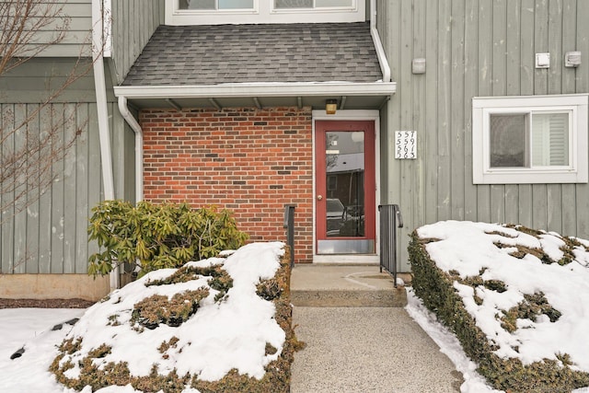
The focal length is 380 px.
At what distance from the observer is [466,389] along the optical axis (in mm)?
2537

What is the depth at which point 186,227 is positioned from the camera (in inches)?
156

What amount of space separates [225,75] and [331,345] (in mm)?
3528

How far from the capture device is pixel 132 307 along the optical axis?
3.00 meters

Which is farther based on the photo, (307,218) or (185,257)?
(307,218)

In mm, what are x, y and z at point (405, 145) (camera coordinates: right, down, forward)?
(1411, -644, 4859)

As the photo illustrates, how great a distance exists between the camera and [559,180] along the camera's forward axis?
15.6 ft

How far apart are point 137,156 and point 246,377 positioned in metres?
3.89

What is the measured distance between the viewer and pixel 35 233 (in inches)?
188

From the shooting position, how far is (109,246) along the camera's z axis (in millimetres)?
3904

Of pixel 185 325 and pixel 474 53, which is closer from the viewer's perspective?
pixel 185 325

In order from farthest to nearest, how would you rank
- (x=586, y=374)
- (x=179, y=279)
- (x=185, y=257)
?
(x=185, y=257)
(x=179, y=279)
(x=586, y=374)

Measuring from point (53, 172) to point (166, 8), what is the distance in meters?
3.10

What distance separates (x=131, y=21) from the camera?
16.3 feet

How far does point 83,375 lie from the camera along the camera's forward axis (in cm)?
248

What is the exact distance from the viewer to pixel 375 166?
18.1 feet

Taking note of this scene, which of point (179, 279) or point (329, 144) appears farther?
point (329, 144)

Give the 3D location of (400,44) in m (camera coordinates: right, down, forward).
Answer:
(1.36, -1.94, 4.88)

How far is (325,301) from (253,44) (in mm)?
3712

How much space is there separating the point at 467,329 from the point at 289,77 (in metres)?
3.55

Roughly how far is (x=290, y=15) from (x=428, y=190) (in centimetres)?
347

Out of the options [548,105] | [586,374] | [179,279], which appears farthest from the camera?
[548,105]

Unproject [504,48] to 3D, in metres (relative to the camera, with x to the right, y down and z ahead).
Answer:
(2.65, -1.87, 4.81)
